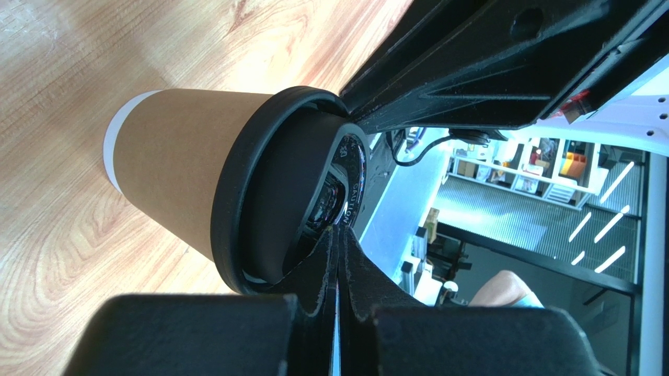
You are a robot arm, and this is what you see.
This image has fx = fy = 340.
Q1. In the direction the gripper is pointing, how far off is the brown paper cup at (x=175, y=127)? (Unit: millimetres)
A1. Around 20 mm.

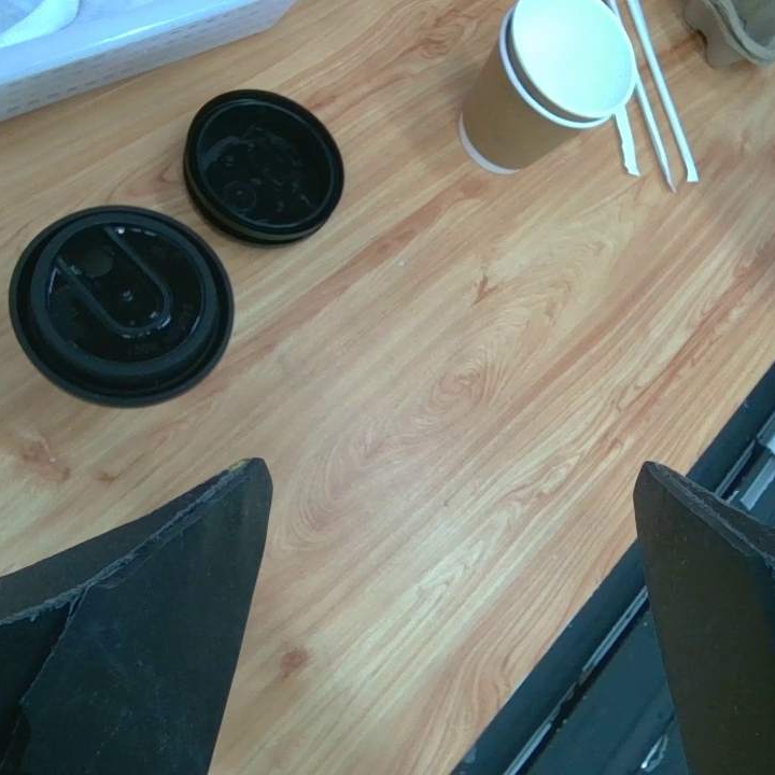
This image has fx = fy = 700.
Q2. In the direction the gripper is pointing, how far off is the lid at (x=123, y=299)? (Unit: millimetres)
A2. Around 136 mm.

